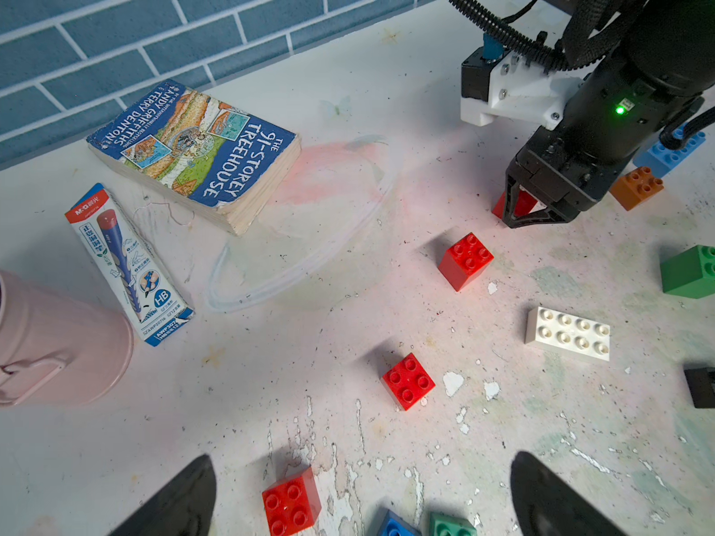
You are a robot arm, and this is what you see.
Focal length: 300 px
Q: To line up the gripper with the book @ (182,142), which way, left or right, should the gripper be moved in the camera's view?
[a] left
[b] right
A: [a] left
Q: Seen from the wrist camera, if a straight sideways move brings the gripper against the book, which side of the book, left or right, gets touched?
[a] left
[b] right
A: [b] right
